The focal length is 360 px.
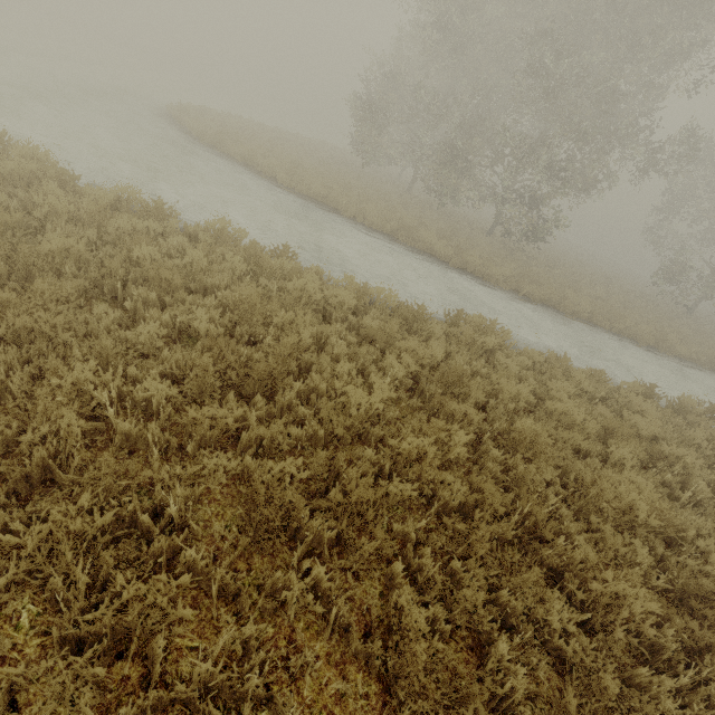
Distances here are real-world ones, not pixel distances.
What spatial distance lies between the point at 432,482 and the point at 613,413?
553 cm

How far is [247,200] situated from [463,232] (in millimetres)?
13062

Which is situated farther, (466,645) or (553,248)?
(553,248)

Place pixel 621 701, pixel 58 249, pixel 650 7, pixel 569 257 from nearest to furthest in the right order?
pixel 621 701, pixel 58 249, pixel 650 7, pixel 569 257

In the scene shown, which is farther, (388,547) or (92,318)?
(92,318)

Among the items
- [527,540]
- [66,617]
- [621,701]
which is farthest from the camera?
[527,540]

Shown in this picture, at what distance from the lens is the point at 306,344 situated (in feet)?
17.6

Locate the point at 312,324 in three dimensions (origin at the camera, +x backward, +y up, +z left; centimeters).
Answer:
(-617, 57, 78)

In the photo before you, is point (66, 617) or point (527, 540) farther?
point (527, 540)

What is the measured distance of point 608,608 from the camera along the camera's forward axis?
141 inches

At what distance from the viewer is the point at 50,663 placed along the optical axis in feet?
6.11

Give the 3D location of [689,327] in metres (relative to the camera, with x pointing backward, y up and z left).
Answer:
(-21.69, 1.80, -20.16)

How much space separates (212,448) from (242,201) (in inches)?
426

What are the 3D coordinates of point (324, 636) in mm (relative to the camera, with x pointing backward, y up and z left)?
(-2805, -2187, 259)

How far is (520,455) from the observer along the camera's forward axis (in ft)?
16.2

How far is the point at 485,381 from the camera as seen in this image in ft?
21.3

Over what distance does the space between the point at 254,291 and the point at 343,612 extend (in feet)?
14.8

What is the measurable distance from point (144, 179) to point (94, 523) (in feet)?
36.7

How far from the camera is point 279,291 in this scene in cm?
692

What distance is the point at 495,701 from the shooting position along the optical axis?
2744 millimetres

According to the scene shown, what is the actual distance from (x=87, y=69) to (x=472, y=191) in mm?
27100

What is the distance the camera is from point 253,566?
9.95 feet

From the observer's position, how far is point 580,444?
600 cm
